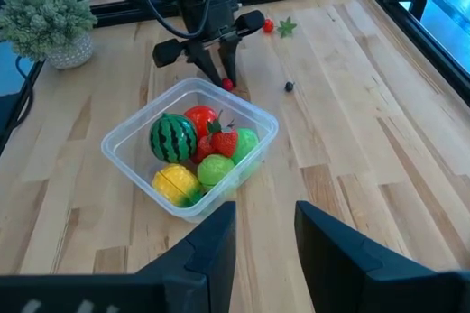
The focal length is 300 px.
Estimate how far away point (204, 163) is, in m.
0.360
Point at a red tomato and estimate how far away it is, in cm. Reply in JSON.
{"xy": [203, 119], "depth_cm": 39.6}
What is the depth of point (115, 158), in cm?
36.1
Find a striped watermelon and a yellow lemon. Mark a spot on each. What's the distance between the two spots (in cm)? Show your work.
Striped watermelon: at (173, 138), depth ~ 36.9 cm
Yellow lemon: at (176, 184), depth ~ 35.9 cm
Offset across the image ~ 5.6 cm
Depth offset = 36.9 - 35.9 = 1.0 cm
Distance = sqrt(offset across the image**2 + depth offset**2) = sqrt(5.6**2 + 1.0**2) = 5.7 cm
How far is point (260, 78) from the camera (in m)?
0.536
